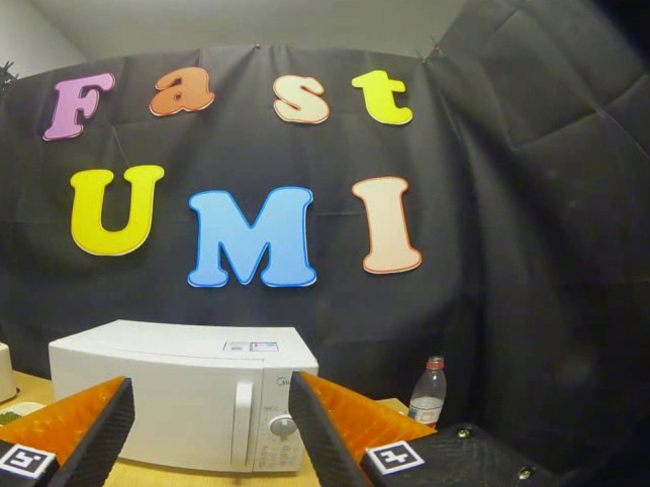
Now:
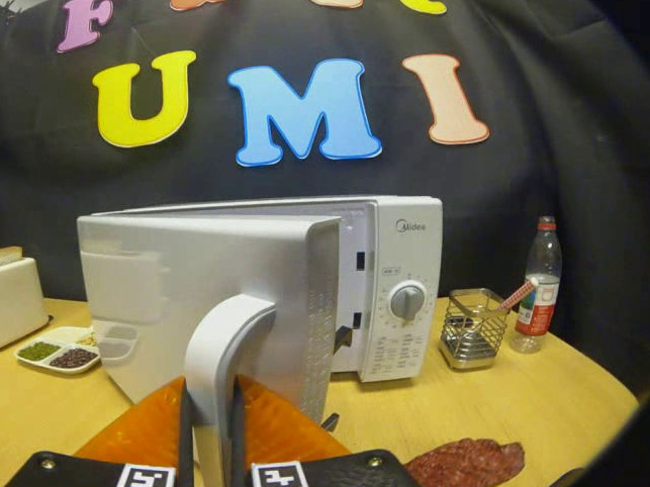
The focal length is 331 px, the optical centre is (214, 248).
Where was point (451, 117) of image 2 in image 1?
[387, 246]
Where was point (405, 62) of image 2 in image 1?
[355, 186]
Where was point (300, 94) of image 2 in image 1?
[250, 223]
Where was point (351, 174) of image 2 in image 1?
[285, 300]
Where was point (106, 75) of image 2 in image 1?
[83, 177]
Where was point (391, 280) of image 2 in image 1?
[271, 414]
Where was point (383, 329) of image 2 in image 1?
[265, 442]
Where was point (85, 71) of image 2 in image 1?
[66, 167]
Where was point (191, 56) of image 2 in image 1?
[159, 171]
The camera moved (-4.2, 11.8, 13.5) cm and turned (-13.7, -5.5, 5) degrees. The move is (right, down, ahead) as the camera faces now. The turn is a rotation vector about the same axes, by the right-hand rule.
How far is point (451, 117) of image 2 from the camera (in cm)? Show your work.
Same point in image 1: (387, 246)
Lens distortion: too large to triangulate
Depth ~ 55.8 cm
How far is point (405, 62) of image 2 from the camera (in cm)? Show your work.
Same point in image 1: (355, 186)
Lens distortion: too large to triangulate
Depth ~ 59.3 cm
